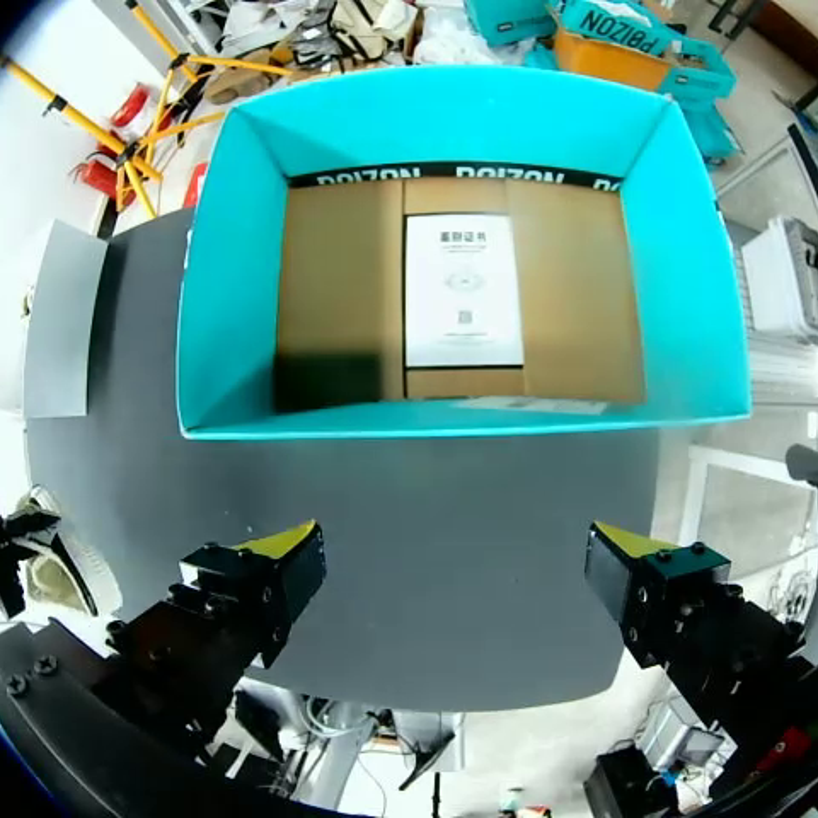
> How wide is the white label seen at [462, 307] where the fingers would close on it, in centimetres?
About 11 cm.
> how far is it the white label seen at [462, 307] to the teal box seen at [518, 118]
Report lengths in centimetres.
~20 cm
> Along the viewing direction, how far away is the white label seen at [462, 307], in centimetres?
Approximately 35 cm.
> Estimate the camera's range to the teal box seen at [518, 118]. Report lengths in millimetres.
The teal box seen at [518, 118] sits about 249 mm away.
